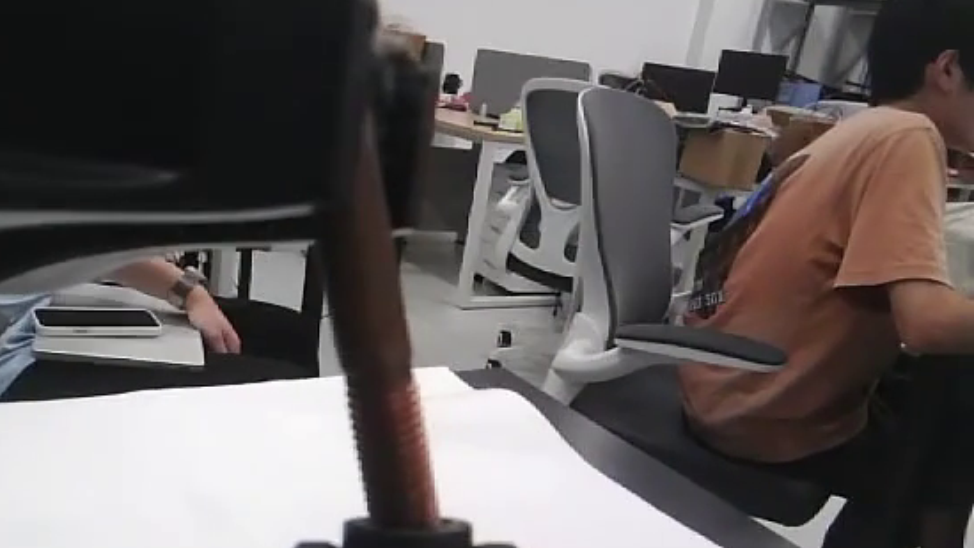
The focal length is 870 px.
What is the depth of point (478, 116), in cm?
393.0
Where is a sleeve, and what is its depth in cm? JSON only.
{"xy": [896, 236], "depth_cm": 117.9}
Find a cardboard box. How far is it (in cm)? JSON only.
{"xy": [719, 156], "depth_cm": 304.7}
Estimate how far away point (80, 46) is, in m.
0.080
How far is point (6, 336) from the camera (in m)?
1.024
